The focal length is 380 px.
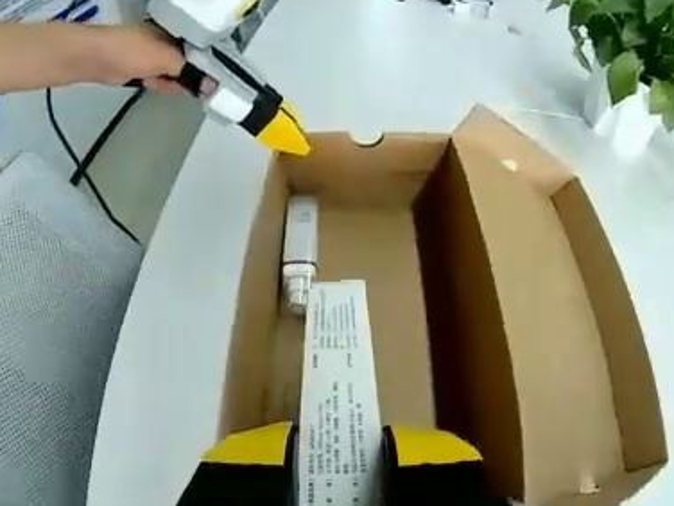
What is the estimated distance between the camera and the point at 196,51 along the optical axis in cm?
23.2

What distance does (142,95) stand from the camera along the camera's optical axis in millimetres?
2117

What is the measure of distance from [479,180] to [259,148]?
0.912ft

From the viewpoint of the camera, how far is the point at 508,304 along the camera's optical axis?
215mm

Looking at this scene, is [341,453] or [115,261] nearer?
[341,453]

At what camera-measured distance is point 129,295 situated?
34.3 cm

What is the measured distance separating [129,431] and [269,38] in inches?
29.75

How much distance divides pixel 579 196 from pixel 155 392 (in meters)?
0.436

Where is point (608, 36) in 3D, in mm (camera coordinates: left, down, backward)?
(-375, -304, -359)

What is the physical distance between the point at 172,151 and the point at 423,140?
67.71 inches

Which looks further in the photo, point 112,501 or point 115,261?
point 115,261

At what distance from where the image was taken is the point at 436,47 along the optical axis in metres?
0.664

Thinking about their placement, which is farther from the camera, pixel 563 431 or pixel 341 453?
pixel 563 431

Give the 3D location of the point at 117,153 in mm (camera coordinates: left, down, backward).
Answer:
(1179, -540, -1737)

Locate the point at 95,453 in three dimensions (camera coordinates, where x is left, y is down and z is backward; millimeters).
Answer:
(196, 160, -228)

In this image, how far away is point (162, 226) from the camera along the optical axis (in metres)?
0.374

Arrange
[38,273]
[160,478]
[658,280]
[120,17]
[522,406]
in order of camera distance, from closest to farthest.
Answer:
1. [522,406]
2. [160,478]
3. [38,273]
4. [658,280]
5. [120,17]

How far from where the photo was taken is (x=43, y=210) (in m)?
0.253

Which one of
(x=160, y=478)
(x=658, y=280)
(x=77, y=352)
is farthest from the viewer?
(x=658, y=280)

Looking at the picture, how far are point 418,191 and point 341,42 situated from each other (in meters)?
0.490

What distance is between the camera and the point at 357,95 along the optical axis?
527 mm

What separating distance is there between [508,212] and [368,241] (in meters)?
0.131

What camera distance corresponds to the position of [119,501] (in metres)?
0.206
